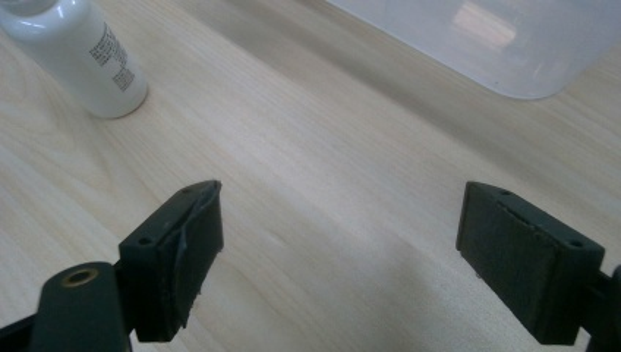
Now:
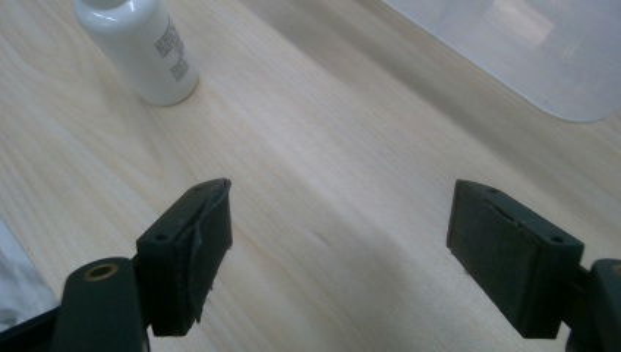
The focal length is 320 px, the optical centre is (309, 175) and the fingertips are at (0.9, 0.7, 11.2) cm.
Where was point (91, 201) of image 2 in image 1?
[35, 220]
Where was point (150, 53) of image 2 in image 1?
[86, 61]
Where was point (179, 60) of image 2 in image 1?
[122, 69]
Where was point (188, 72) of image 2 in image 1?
[134, 82]
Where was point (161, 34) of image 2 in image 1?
[97, 41]
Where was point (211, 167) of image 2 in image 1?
[163, 175]
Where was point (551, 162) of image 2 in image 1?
[508, 140]
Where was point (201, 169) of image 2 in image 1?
[152, 178]
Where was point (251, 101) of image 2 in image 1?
[202, 107]
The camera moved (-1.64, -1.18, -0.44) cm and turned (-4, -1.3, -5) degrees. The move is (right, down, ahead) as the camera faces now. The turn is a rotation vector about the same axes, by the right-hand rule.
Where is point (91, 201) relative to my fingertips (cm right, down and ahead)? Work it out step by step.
Match in image 1: (35, 220)
Lens distortion: small
Corrected for the turn = (35, 220) rotated by (4, 1.3, 5) degrees = (47, 174)
Shift in x = 47 - 91 = -44 px
Pixels from centre = 47 - 309 = -262 px
Depth = (focal length · move right - pixels from centre · move ahead) / shift = (320 · (-1.64) - (-262) · (-0.44)) / (-44) = (-524.8 - 115.28) / (-44) = -640.08 / (-44) = 14.5 cm
Right of the camera = (x - centre x) · depth / focal length = (91 - 309) · 14.5 / 320 = -9.9 cm
Down from the camera = (y - centre y) · depth / focal length = (201 - 175) · 14.5 / 320 = 1.2 cm
Offset = (right, down, depth) - fingertips = (-9.9, 1.2, 14.5) - (0.9, 0.7, 11.2) = (-10.8, 0.5, 3.3) cm
Would closing now pinch that exact spot? no
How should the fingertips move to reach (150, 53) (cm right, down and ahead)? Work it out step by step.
Match in image 1: (86, 61)
Lens distortion: small
Corrected for the turn = (86, 61) rotated by (4, 1.3, 5) degrees = (102, 18)
Shift in x = 102 - 150 = -48 px
Pixels from centre = 102 - 309 = -207 px
Depth = (focal length · move right - pixels from centre · move ahead) / shift = (320 · (-1.64) - (-207) · (-0.44)) / (-48) = (-524.8 - 91.08) / (-48) = -615.88 / (-48) = 12.8 cm
Right of the camera = (x - centre x) · depth / focal length = (150 - 309) · 12.8 / 320 = -6.4 cm
Down from the camera = (y - centre y) · depth / focal length = (53 - 175) · 12.8 / 320 = -4.9 cm
Offset = (right, down, depth) - fingertips = (-6.4, -4.9, 12.8) - (0.9, 0.7, 11.2) = (-7.3, -5.6, 1.6) cm
Would closing now pinch that exact spot? no
